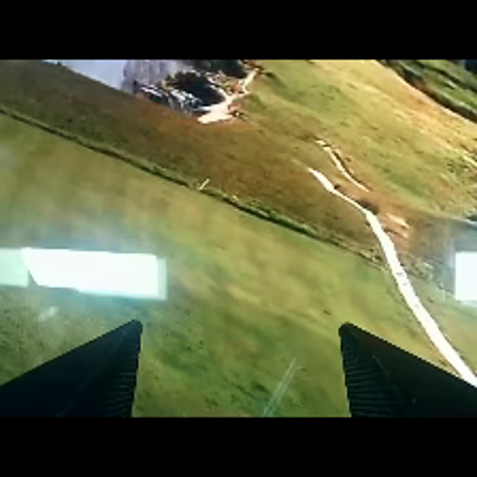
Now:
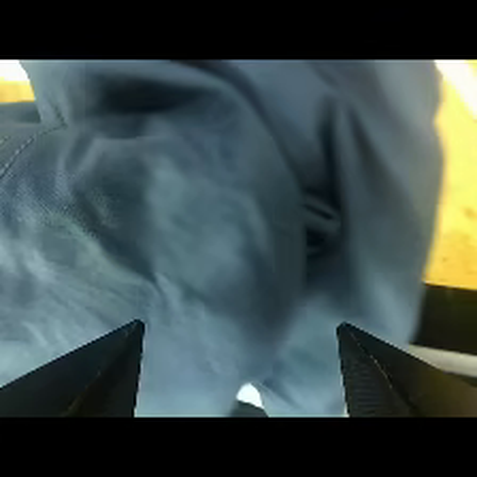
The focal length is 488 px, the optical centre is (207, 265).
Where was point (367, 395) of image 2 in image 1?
on the gripper
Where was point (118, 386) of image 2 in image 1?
on the gripper
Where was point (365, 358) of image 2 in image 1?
on the gripper
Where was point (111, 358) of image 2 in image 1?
on the gripper
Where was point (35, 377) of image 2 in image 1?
on the gripper
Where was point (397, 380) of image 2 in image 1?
on the gripper
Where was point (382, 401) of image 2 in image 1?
on the gripper
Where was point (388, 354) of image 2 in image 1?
on the gripper
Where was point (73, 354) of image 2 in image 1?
on the gripper
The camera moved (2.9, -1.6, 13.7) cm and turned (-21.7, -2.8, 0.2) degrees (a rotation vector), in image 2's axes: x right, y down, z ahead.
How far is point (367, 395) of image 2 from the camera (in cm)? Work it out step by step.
In image 1: it moves with the camera, so can't triangulate
Depth ≈ 14.6 cm
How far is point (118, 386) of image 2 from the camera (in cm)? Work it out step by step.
In image 1: it moves with the camera, so can't triangulate
Depth ≈ 14.3 cm
